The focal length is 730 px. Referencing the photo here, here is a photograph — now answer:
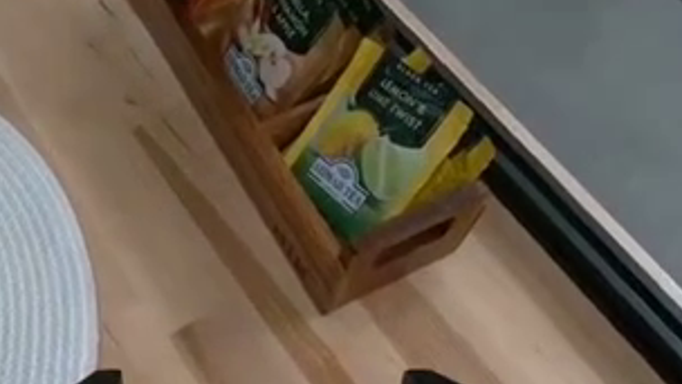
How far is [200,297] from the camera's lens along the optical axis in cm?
34.2

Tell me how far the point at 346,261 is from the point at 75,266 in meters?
0.134

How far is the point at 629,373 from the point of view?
1.176 ft

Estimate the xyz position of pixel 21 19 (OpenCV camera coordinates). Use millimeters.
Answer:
(-189, -103, 415)

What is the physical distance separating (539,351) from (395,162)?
0.115m

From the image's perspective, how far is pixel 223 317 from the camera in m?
0.339

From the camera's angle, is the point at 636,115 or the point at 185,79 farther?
the point at 636,115

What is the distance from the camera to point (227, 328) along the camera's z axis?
336 mm

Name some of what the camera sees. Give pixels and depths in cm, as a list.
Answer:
- wooden tray (310, 227): 32.6 cm
- tea (378, 135): 33.3 cm

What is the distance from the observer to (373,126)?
1.097ft

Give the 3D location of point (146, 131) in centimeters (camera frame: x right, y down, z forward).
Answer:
(-10.5, -3.3, 38.8)

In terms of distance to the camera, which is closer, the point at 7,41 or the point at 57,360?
the point at 57,360

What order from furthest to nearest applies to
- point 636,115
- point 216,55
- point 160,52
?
1. point 636,115
2. point 160,52
3. point 216,55

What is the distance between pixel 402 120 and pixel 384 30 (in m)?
0.043

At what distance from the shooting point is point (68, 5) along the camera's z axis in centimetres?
42.6

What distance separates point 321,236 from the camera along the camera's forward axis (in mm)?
321

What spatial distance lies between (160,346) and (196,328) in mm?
19

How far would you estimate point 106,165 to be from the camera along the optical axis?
0.373 m
